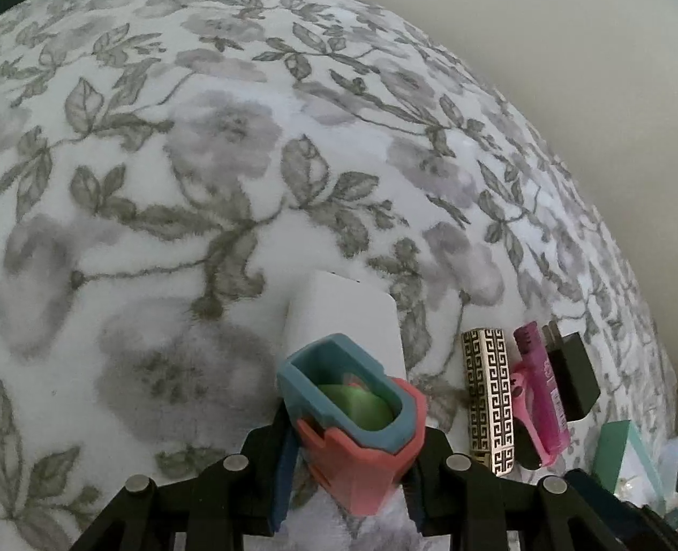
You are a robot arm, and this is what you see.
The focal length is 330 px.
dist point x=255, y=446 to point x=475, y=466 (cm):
6.2
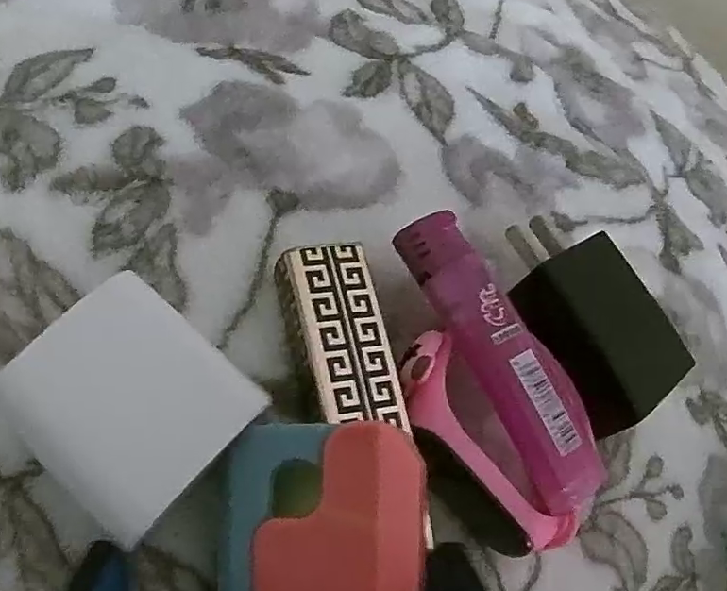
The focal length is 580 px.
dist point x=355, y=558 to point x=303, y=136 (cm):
12.9
